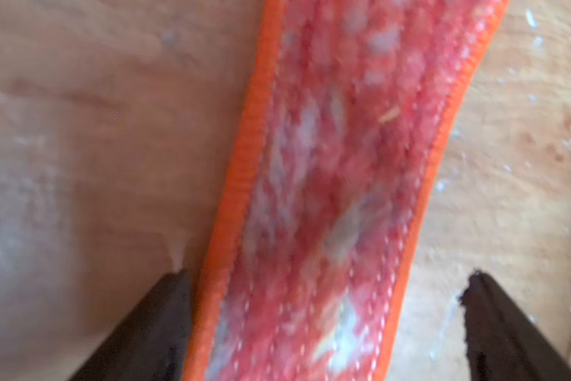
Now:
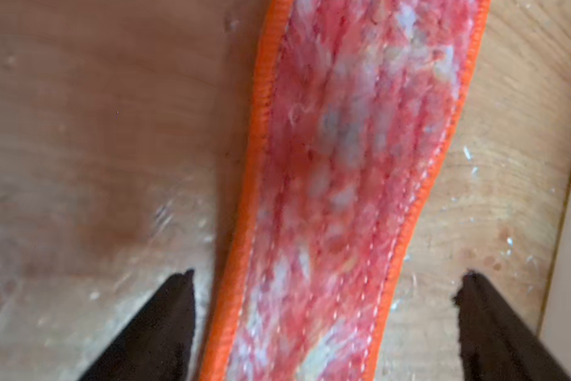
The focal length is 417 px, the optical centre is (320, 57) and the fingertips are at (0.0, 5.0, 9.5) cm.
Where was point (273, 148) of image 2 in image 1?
out of view
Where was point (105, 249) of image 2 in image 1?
[107, 70]
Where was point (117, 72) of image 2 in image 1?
out of view
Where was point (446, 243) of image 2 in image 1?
[501, 122]
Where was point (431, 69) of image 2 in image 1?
out of view
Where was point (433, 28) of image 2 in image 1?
out of view
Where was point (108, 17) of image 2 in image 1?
out of view
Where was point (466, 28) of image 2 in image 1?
out of view
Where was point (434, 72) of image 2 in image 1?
out of view
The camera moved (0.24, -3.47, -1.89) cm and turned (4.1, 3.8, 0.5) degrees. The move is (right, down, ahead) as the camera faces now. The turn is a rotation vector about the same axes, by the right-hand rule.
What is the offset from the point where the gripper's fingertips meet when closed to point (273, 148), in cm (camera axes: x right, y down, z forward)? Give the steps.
Same point in image 1: out of view, so can't triangulate
Estimated depth: about 11.5 cm
Right of the camera = (x - centre x) * depth / focal length = (273 - 320) * 11.5 / 417 = -1.3 cm
Down from the camera = (y - centre y) * depth / focal length = (148 - 57) * 11.5 / 417 = 2.5 cm
From the fingertips = (right, down, depth) - fingertips = (-1.3, 2.5, 11.5) - (0.0, 5.0, 9.5) = (-1.3, -2.5, 2.0) cm
If I closed now, would that point be between the fingertips? no
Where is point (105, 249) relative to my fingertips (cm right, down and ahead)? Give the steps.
Same point in image 1: (107, 70)
Lens distortion: small
With the camera's turn undone = (107, 70) rotated by (-4.1, -3.8, -0.5) degrees = (70, 103)
Disparity in y = 103 - 249 = -146 px
Pixels from centre = 103 - 57 = 46 px
Depth = (focal length * move down - pixels from centre * move ahead) / disparity = (417 * (-3.47) - 46 * (-1.89)) / (-146) = (-1446.99 - (-86.94)) / (-146) = -1360.05 / (-146) = 9.3 cm
Right of the camera: about -4.8 cm
Down from the camera: about 4.0 cm
From the fingertips = (right, down, depth) - fingertips = (-4.8, 4.0, 9.3) - (0.0, 5.0, 9.5) = (-4.8, -1.0, -0.2) cm
If I closed now, would that point be between the fingertips? maybe
